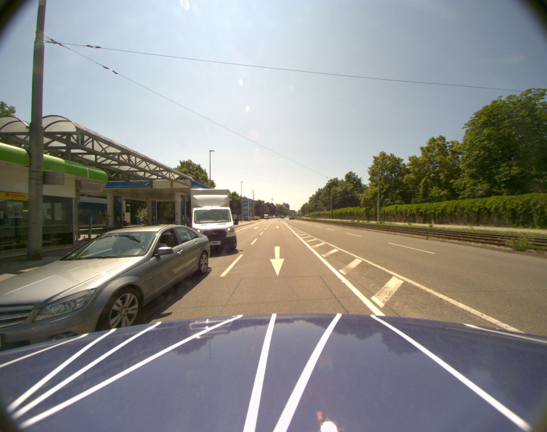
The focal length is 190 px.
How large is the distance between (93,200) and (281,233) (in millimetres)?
29118

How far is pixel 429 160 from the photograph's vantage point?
34826 millimetres

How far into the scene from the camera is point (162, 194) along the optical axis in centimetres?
2596

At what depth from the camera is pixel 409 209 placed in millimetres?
30209

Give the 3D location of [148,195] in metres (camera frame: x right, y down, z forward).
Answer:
(-17.80, -3.25, 27.05)

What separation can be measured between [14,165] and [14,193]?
64.0 inches

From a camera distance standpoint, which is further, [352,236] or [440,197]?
[440,197]

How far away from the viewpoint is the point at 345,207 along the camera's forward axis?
68.4m

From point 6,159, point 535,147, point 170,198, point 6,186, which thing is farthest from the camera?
point 170,198

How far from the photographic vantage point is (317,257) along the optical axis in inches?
298

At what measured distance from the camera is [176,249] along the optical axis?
5.17 metres

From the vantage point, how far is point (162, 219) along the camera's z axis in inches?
2090

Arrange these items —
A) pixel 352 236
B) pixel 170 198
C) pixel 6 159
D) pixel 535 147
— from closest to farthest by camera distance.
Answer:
1. pixel 6 159
2. pixel 352 236
3. pixel 535 147
4. pixel 170 198

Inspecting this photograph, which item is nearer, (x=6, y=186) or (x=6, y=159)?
(x=6, y=159)

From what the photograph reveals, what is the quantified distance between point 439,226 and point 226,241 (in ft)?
86.3

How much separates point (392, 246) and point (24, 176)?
1621 centimetres

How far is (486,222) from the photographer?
63.7 ft

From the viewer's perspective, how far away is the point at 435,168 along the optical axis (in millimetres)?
34466

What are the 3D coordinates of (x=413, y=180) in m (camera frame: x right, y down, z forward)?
(25.94, -6.96, 35.97)

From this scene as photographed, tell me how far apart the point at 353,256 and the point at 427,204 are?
26934 millimetres

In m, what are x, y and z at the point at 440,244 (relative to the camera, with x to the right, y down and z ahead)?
(9.06, 1.44, 10.50)

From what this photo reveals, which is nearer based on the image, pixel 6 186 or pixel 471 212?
pixel 6 186

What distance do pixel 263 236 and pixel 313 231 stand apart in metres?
5.60
